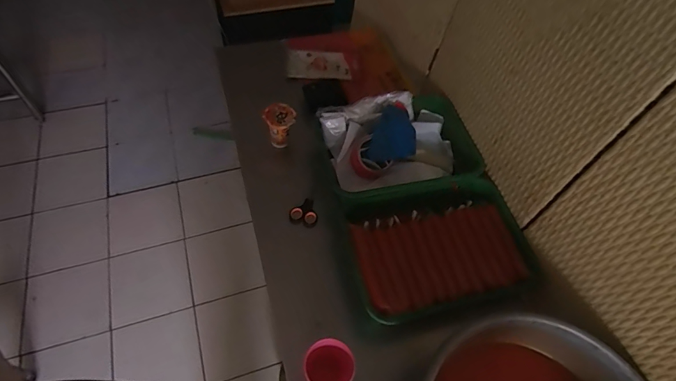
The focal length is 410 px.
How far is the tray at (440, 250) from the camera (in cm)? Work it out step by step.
Edge pixels: (354, 275), (521, 232)
True size ~ 34.1 cm
Size in the image = sqrt((521 - 354)**2 + (275 - 232)**2) = 172 px
Distance from the camera = focal length * true size / size in the image = 410 * 34.1 / 172 = 81.3 cm
